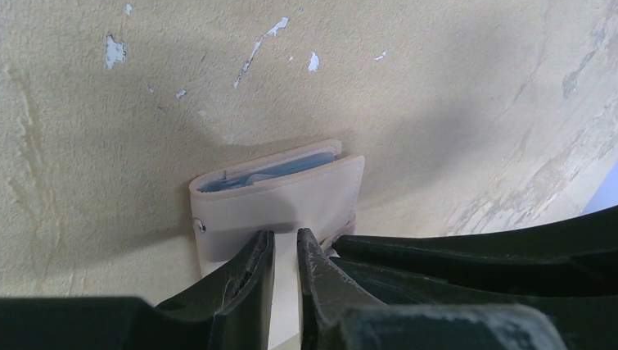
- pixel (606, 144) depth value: 466 mm
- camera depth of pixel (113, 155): 111 mm
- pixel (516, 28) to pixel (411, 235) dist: 150 mm
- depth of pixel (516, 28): 211 mm
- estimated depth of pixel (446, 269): 141 mm
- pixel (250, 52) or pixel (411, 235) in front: pixel (250, 52)
